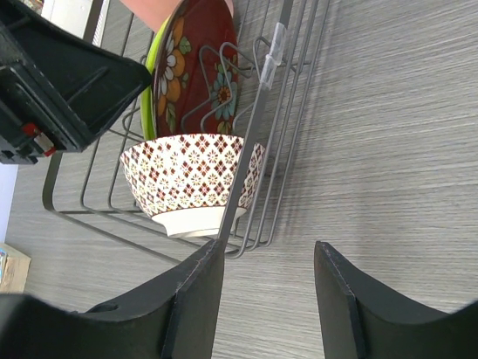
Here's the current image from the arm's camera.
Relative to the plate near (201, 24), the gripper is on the right.
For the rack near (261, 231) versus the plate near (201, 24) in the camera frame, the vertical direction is down.
